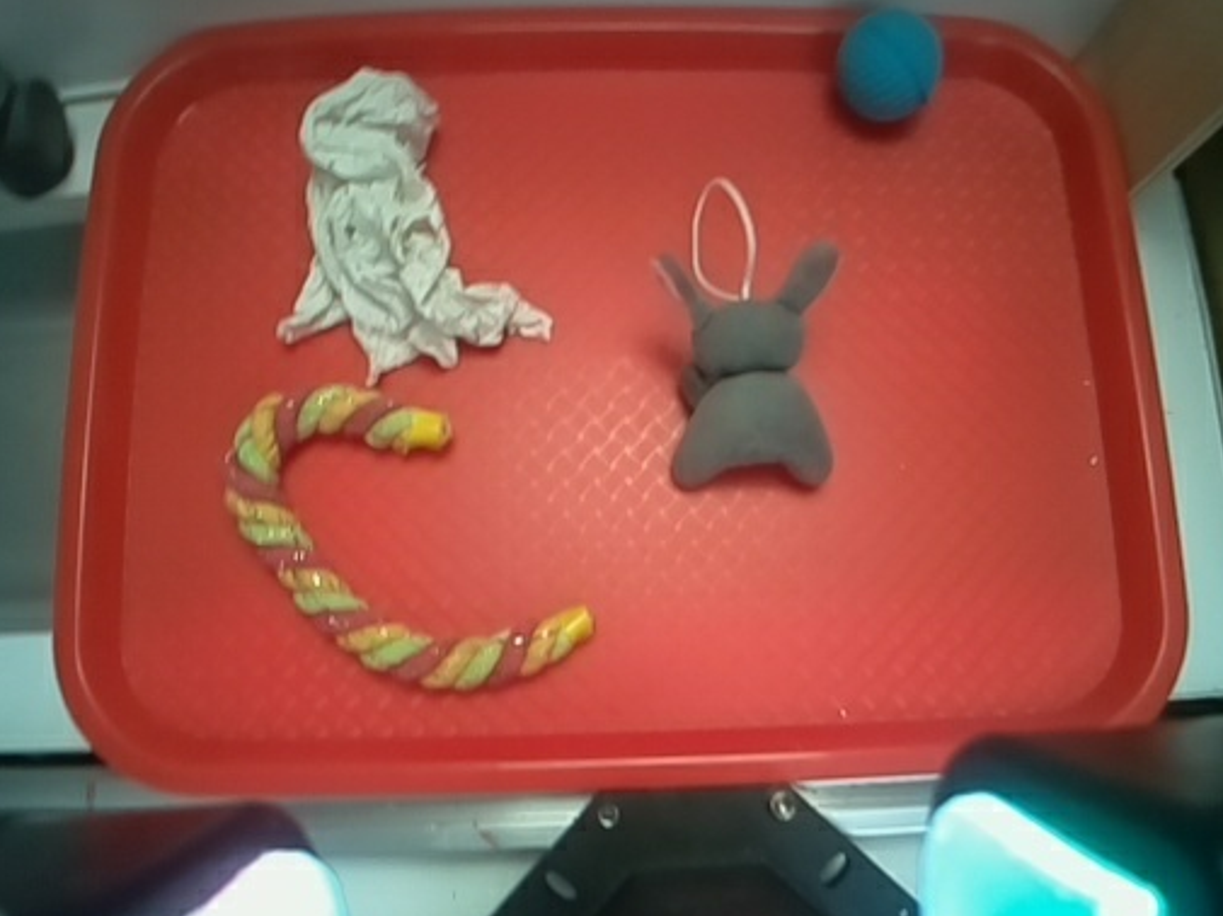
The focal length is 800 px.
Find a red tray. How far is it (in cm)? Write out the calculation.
Location: (982, 577)
Opposite edges: (70, 412), (1152, 387)
Span in pixels = √((1152 - 70)² + (412 - 387)²) = 1082 px
Actual span ≈ 41.2 cm
Depth = focal length × actual span / span in pixels = 800 × 41.2 / 1082 = 30.5 cm
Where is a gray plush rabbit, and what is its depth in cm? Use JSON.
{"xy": [756, 415], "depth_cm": 27.2}
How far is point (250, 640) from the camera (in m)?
0.288
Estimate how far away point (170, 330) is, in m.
0.303
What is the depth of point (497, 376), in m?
0.303
